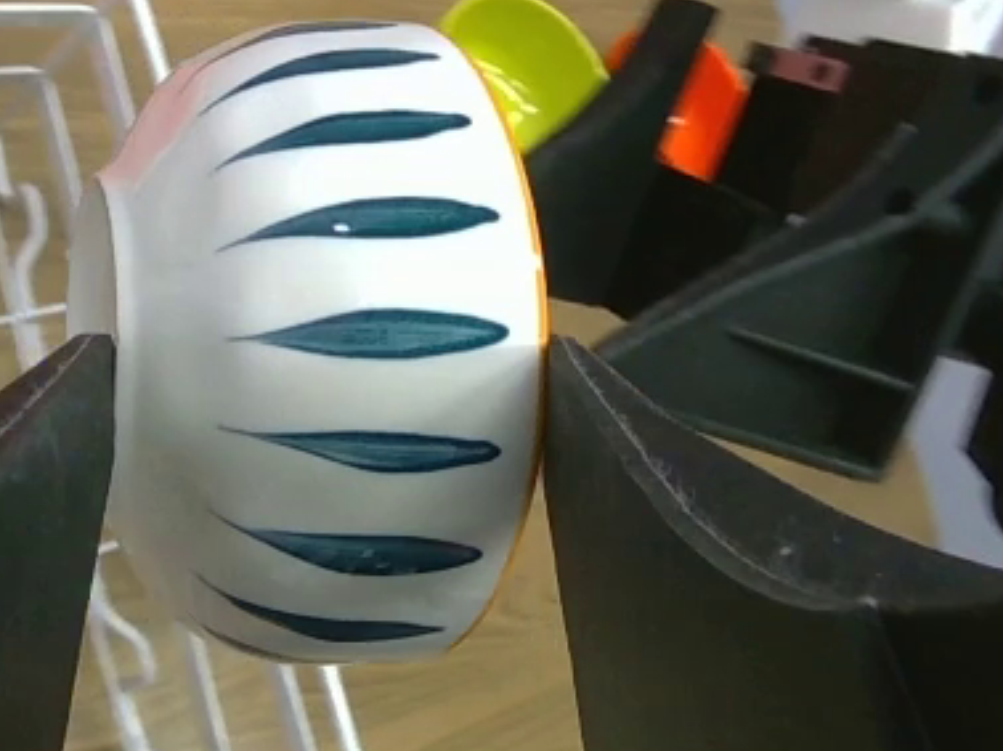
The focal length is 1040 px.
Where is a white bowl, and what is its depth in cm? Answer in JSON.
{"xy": [309, 264], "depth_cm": 13.2}
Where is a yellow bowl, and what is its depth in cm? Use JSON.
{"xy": [539, 65], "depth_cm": 55.4}
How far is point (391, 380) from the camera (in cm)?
13.0
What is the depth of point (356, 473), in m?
0.13
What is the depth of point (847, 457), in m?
0.24
